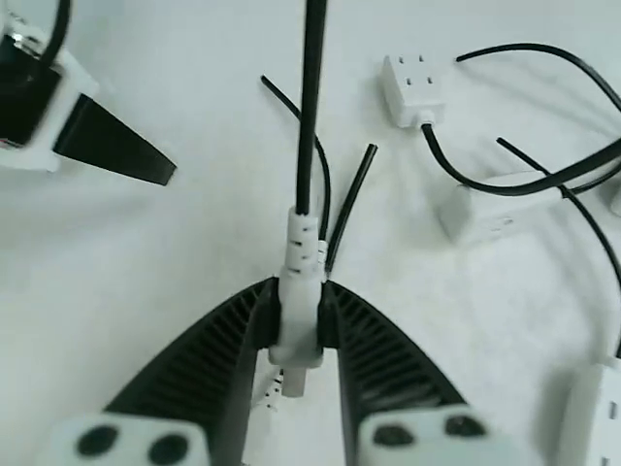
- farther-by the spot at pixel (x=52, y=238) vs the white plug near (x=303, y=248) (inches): 4.5
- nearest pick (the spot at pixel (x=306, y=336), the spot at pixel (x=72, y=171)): spot at pixel (x=306, y=336)
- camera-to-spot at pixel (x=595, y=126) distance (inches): 10.4
